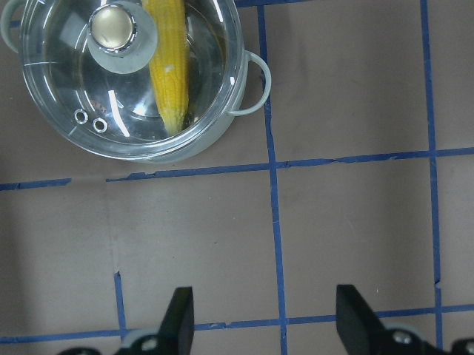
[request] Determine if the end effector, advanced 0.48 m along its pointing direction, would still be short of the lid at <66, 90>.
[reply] nope
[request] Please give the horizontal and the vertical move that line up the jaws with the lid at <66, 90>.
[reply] left: 0.213 m / up: 0.133 m
